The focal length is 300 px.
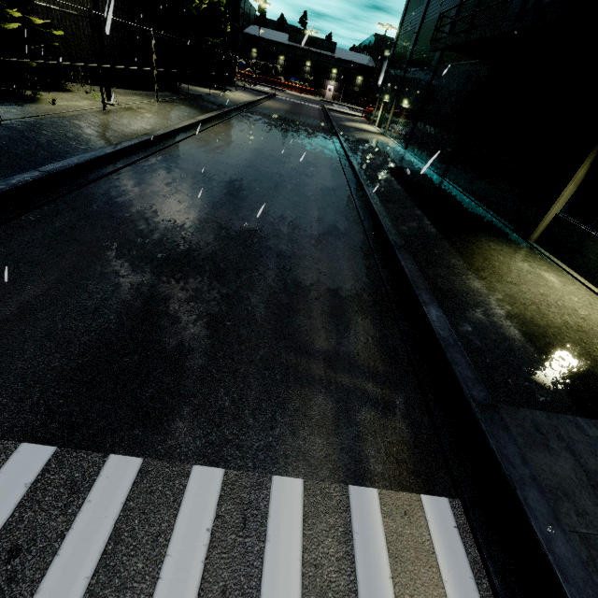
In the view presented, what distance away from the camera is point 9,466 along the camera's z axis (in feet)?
7.67

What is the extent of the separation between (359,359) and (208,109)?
72.7ft

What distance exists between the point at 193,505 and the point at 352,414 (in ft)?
5.81

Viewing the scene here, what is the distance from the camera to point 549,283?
7328mm

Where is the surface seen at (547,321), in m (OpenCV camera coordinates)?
(4.90, 0.45, 5.91)

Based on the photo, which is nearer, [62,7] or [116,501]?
[116,501]

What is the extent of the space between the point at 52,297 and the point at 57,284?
28cm

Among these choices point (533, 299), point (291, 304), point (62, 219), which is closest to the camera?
point (291, 304)

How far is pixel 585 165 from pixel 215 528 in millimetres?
11791

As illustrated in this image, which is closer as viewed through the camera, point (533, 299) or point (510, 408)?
point (510, 408)

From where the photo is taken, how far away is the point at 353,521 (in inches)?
99.2

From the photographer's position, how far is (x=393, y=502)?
2.71 m

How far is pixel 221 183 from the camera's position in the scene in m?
8.57

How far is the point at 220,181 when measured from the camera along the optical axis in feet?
28.5

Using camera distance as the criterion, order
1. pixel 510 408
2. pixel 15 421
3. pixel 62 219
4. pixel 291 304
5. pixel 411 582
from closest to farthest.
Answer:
1. pixel 411 582
2. pixel 15 421
3. pixel 510 408
4. pixel 291 304
5. pixel 62 219

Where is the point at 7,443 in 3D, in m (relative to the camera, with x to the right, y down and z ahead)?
(-2.40, 1.19, 2.46)

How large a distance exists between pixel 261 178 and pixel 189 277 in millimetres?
6131

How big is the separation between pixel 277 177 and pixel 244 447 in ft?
30.5

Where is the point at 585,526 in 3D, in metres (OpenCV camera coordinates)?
(2.51, 1.99, 2.62)

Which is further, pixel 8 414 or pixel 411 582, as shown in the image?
pixel 8 414

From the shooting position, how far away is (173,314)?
4020 millimetres

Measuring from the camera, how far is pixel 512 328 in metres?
5.72

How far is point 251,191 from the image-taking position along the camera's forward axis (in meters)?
8.59
